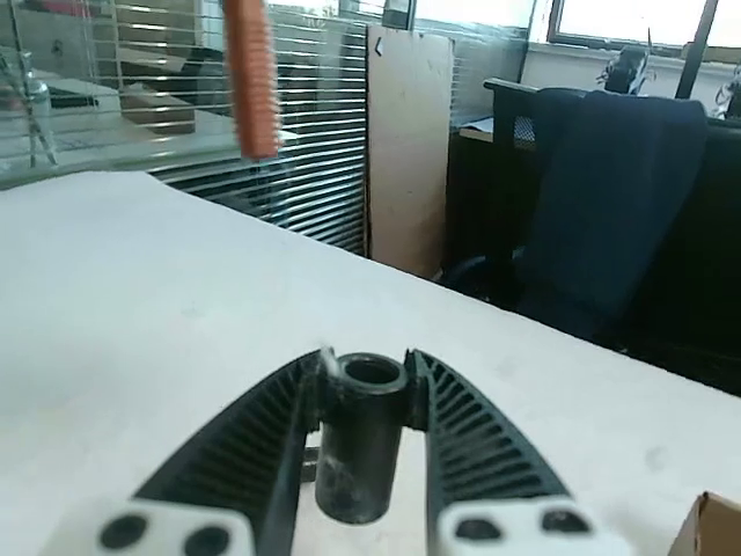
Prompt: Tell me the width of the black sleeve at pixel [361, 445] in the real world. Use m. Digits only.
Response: 0.019

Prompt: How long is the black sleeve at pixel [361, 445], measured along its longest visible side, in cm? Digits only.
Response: 4.1

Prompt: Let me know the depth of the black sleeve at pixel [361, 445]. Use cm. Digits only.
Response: 12.1

